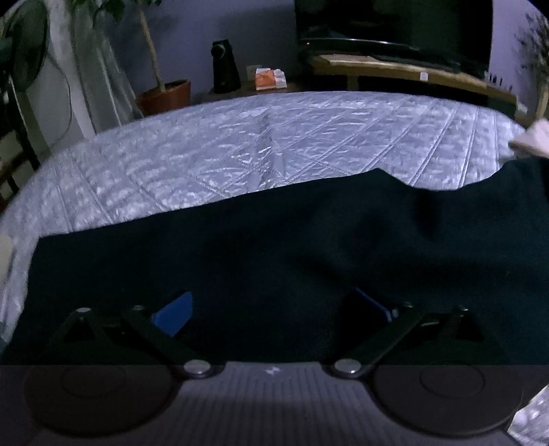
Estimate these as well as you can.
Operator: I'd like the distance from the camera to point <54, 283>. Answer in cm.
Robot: around 17.2 centimeters
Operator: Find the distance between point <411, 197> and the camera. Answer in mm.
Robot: around 206 millimeters
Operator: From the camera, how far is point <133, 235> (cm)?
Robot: around 20.6 centimeters
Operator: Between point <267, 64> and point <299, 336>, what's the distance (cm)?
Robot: around 128.4 centimeters
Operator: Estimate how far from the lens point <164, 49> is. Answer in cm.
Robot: around 95.5 centimeters
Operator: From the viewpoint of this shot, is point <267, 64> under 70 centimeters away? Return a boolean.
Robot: false
